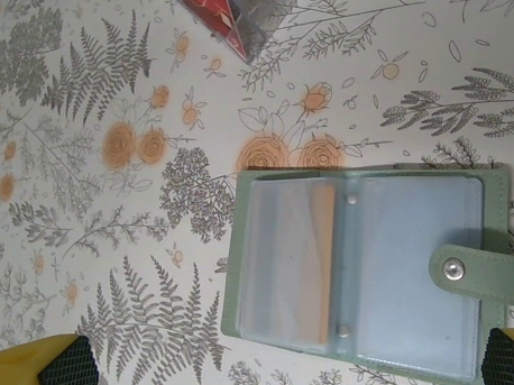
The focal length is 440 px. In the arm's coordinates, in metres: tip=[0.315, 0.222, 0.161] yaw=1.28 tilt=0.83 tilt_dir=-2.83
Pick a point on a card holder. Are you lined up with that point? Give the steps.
Card holder: at (404, 275)
Spot straight below the gripper: (440, 310)
Gap right in the picture: about -0.016 m
Gap up in the picture: about 0.017 m
Picture right, in the arm's axes = (cos(yaw), sin(yaw)) = (cos(1.28), sin(1.28)) = (0.287, 0.958)
Picture up, in the arm's axes = (-sin(yaw), cos(yaw)) = (-0.958, 0.287)
Move = gap right * picture right + gap up * picture up = -0.016 * (0.287, 0.958) + 0.017 * (-0.958, 0.287) = (-0.021, -0.010) m
Goal = tip + move = (0.315, 0.222) + (-0.021, -0.010) = (0.294, 0.212) m
Distance to move = sqrt((-0.021)^2 + (-0.010)^2) = 0.023 m
Lined up (within 0.02 m)? 0.023 >= 0.02, so no
